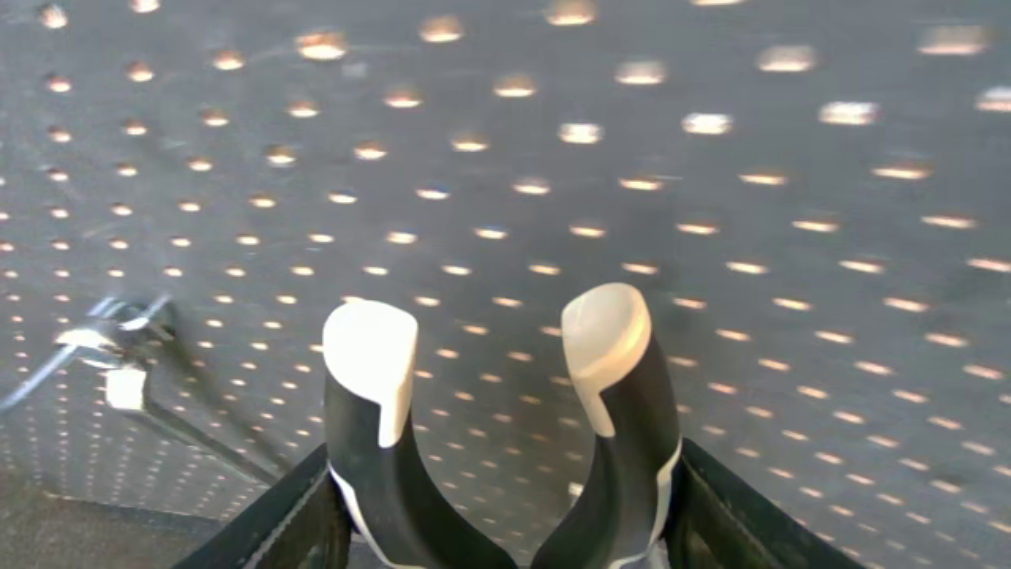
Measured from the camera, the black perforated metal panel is 11.5 centimeters away.
